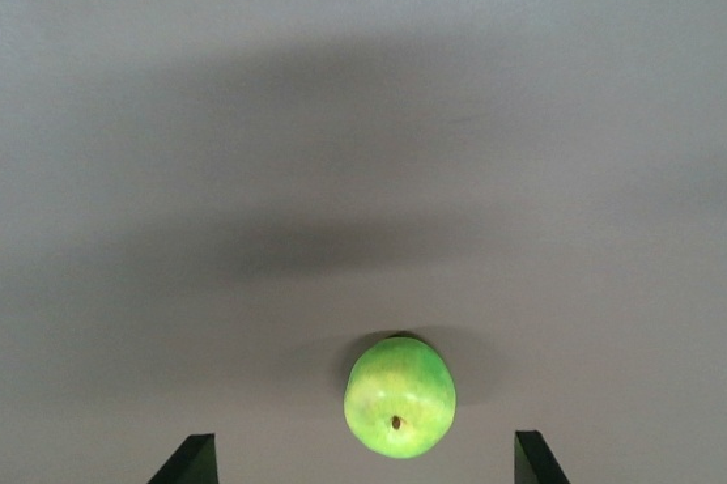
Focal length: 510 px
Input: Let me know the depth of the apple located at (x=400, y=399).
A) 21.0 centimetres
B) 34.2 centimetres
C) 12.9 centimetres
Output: B
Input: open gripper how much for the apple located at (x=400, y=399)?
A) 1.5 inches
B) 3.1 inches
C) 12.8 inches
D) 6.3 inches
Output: B
